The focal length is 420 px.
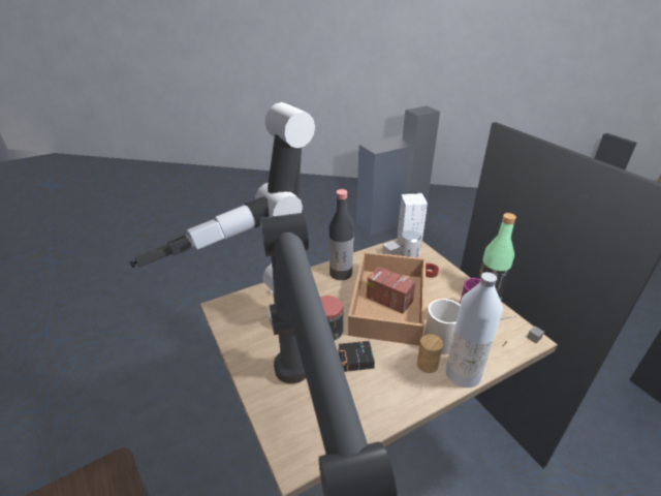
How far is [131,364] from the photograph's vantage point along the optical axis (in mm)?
2252

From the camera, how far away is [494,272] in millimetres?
1165

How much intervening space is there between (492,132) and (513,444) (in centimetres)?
135.7

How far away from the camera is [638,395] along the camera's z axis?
207.3 centimetres

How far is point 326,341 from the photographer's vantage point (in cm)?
59.4

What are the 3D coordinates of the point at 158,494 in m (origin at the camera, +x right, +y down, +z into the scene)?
(-0.698, 1.000, 1.708)

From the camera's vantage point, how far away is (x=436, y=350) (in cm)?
101.1

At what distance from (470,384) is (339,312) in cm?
36.4

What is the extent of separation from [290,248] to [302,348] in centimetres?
18.0

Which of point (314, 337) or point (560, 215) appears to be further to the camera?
point (560, 215)

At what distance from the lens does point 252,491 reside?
171.5 cm

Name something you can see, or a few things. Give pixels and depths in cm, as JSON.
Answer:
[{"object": "bottle", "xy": [341, 240], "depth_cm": 127.1}, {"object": "box", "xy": [390, 289], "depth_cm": 120.9}]

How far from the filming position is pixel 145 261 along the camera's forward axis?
33.39 inches

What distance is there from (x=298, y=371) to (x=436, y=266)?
61.2cm

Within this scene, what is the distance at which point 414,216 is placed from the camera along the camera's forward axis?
1380mm

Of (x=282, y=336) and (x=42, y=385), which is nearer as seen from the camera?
(x=282, y=336)

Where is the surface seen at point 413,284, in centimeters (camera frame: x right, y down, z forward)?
(24.1, 10.6, 121.9)

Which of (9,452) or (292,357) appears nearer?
(292,357)
